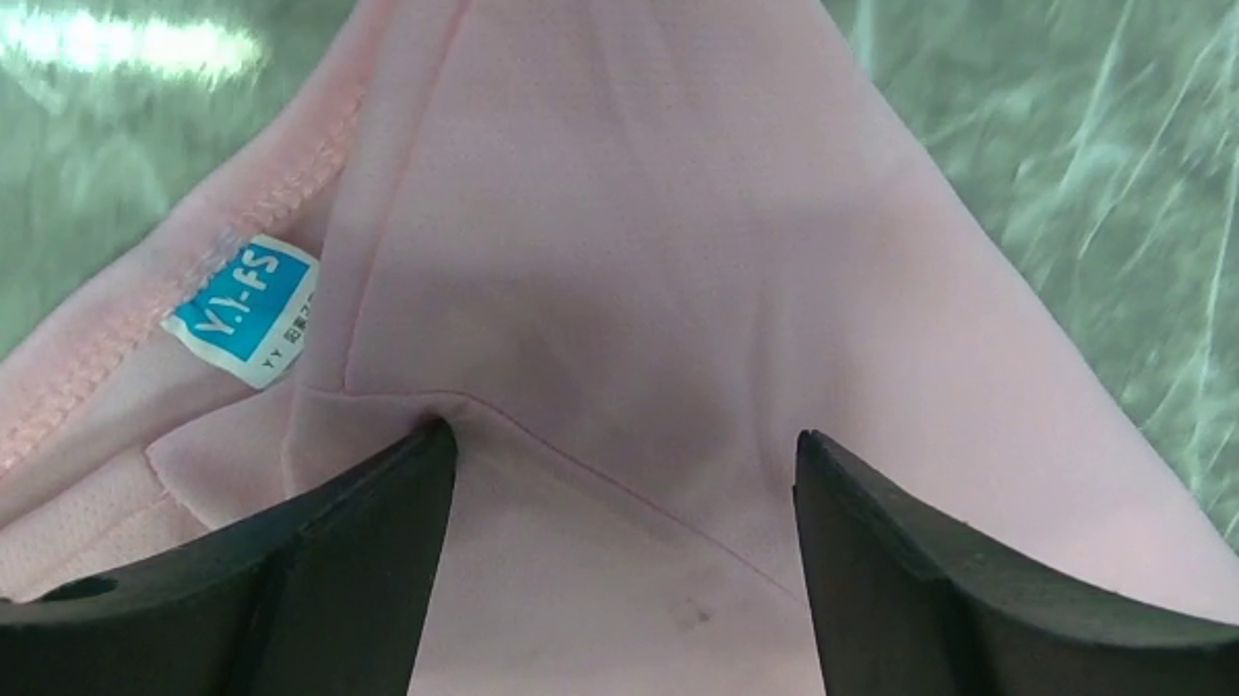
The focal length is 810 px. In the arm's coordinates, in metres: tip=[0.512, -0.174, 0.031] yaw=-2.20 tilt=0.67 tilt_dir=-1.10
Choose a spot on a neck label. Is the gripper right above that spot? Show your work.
Neck label: at (244, 308)
Spot straight below the gripper: (602, 424)
Error right in the image ≈ -0.061 m
Error up in the image ≈ 0.027 m
Image right, in the arm's axes = (cos(yaw), sin(yaw)) = (cos(-2.20), sin(-2.20)) = (-0.589, -0.808)
Image up, in the arm's axes = (-sin(yaw), cos(yaw)) = (0.808, -0.589)
Move = error right · image right + error up · image up = -0.061 · (-0.589, -0.808) + 0.027 · (0.808, -0.589) = (0.058, 0.033) m
Goal = tip + move = (0.512, -0.174) + (0.058, 0.033) = (0.570, -0.141) m
Distance to move = √(0.058² + 0.033²) = 0.067 m
Lined up (within 0.02 m)? 0.067 ≥ 0.02, so no
